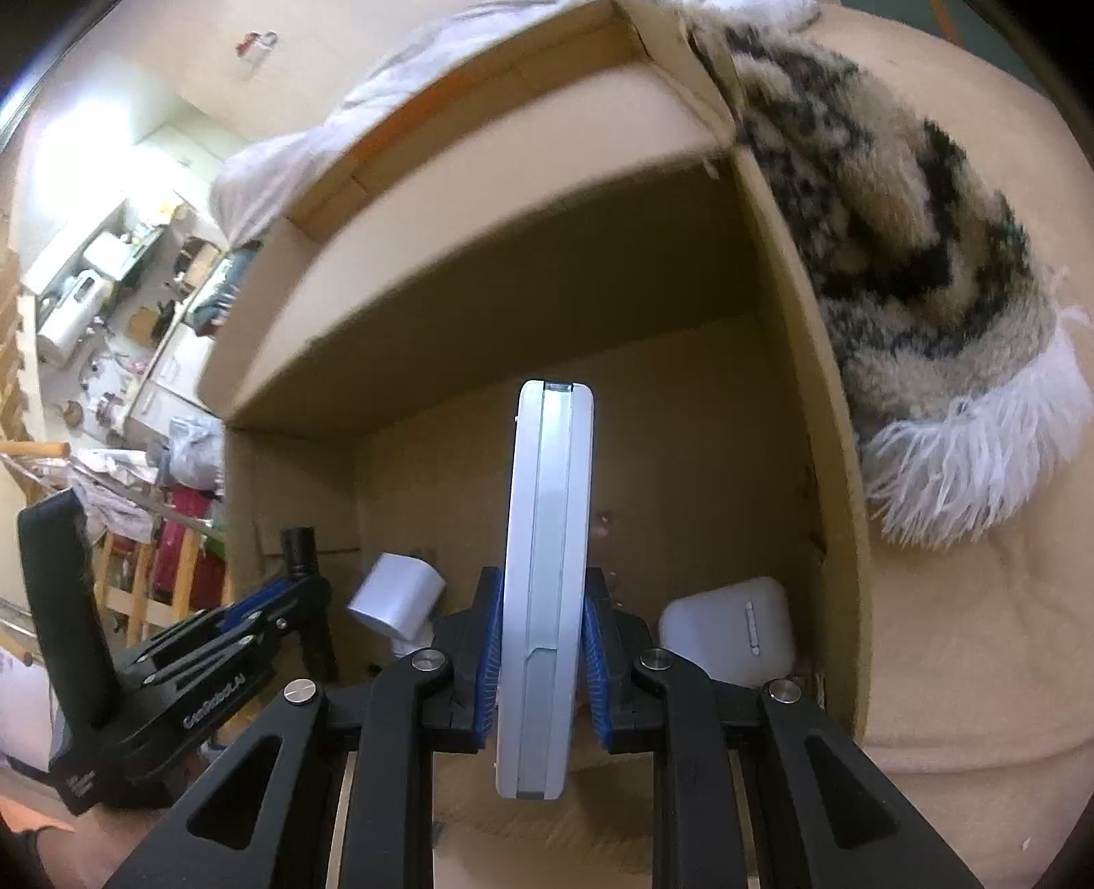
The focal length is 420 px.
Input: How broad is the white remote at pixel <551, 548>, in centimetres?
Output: Around 1.9 centimetres across.
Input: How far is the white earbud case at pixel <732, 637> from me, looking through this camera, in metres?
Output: Its depth is about 0.138 metres.
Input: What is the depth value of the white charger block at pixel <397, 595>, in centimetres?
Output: The depth is 20.4 centimetres.
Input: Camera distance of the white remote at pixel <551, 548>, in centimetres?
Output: Depth: 9.9 centimetres.
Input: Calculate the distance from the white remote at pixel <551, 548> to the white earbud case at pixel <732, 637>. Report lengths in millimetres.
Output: Roughly 90 millimetres in a straight line.
